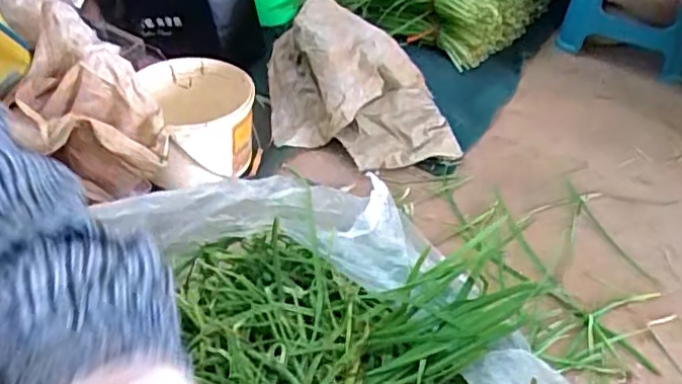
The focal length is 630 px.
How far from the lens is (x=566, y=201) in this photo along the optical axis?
42.25 inches

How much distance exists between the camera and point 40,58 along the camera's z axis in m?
0.902

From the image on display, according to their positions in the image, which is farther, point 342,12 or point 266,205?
point 342,12

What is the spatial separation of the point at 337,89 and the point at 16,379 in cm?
88.6

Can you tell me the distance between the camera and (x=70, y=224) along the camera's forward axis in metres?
0.277

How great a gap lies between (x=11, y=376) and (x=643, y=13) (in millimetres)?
1404

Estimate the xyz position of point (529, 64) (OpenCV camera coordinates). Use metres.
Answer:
(0.390, -0.264, 1.291)

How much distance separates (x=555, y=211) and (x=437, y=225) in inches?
7.97

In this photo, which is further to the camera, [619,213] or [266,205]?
[619,213]

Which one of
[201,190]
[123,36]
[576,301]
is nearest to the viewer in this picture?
[201,190]

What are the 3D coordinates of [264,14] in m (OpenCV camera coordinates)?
(-0.159, -0.370, 1.303)

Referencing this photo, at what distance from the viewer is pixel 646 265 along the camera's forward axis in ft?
3.212

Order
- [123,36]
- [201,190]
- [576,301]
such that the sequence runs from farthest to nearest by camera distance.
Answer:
[123,36], [576,301], [201,190]

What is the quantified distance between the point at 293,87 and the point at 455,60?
356mm

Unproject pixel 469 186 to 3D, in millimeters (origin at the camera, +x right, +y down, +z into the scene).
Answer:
(219, -9, 1074)

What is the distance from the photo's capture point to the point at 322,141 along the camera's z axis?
1112 millimetres

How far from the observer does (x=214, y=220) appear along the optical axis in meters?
0.597

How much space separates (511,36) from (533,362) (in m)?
0.916

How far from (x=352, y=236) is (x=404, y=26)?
2.347 ft

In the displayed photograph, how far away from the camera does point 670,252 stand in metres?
0.996

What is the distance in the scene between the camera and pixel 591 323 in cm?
88.9

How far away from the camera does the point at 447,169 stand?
110.2cm
